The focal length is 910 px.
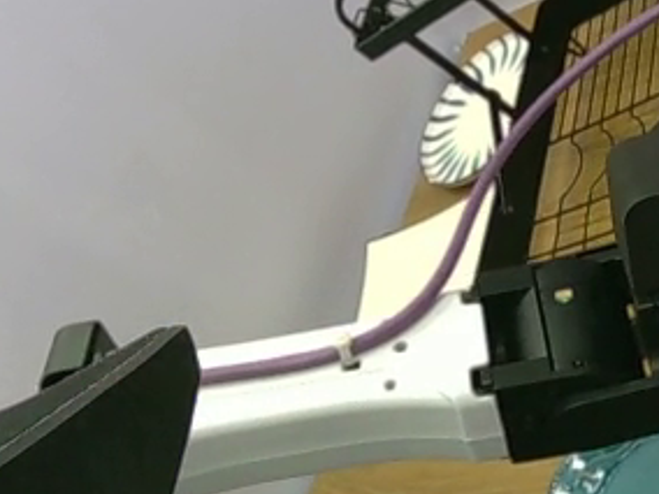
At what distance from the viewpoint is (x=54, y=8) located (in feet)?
3.129

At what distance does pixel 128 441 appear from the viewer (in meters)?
0.128

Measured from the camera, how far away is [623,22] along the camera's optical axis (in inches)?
33.93

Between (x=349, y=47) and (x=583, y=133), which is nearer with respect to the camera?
(x=583, y=133)

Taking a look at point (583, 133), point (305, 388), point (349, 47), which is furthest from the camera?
point (349, 47)

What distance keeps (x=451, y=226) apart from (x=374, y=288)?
4.75 inches

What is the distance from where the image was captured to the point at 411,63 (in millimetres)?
1174

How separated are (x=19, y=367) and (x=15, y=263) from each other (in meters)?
0.096

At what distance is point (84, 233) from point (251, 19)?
12.41 inches

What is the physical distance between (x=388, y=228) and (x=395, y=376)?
74.0 cm

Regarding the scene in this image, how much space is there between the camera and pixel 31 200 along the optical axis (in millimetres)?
915

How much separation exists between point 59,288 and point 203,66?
28.5cm

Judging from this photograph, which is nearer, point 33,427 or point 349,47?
point 33,427

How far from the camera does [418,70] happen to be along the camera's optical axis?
1176 millimetres

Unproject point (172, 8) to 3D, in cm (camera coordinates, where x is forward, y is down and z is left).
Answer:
(101.7, -25.8, 16.6)

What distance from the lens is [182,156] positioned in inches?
39.26

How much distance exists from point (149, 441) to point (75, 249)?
0.823 meters

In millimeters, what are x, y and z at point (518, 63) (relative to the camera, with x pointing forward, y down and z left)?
(997, -205, -210)

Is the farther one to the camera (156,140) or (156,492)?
(156,140)

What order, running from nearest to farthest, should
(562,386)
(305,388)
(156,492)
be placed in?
1. (156,492)
2. (562,386)
3. (305,388)

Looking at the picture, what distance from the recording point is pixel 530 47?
881 millimetres

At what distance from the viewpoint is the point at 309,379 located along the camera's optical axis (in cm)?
39.4

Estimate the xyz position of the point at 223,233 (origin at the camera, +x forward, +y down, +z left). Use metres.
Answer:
(1.007, -0.015, 0.109)
